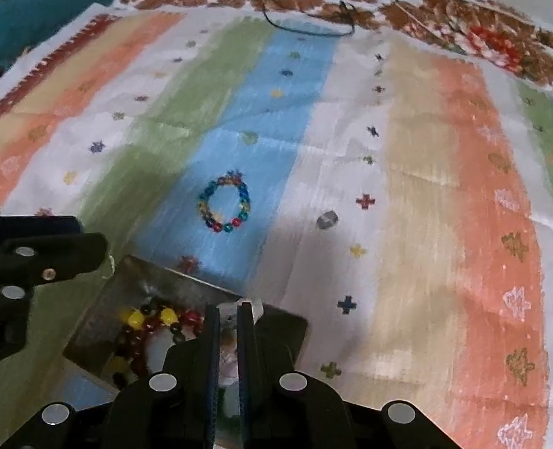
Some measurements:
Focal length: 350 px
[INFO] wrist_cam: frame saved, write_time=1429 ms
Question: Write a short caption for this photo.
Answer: A black gripper hovers over a box of beaded items on a striped, patterned cloth.

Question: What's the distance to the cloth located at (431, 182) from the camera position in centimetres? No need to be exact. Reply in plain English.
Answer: Close to 36 cm.

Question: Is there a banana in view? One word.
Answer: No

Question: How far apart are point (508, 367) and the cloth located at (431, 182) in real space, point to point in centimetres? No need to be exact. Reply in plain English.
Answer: Looks like 22 cm.

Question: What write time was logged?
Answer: 1429 ms

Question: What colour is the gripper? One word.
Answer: Black

